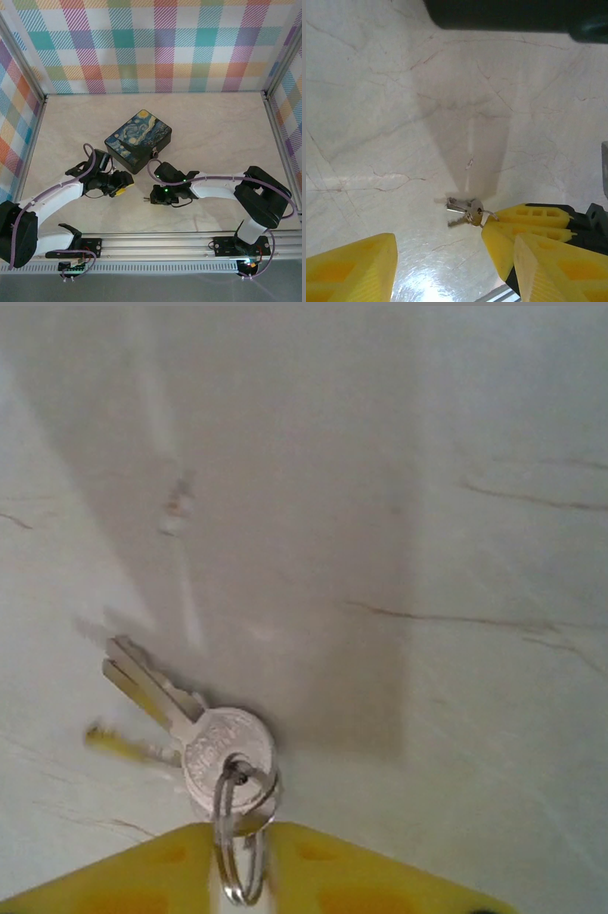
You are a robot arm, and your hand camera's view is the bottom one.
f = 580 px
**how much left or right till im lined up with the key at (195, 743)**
left 0.3 in

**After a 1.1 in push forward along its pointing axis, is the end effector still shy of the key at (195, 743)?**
nope

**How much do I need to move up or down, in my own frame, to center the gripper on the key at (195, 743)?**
up 0.4 in

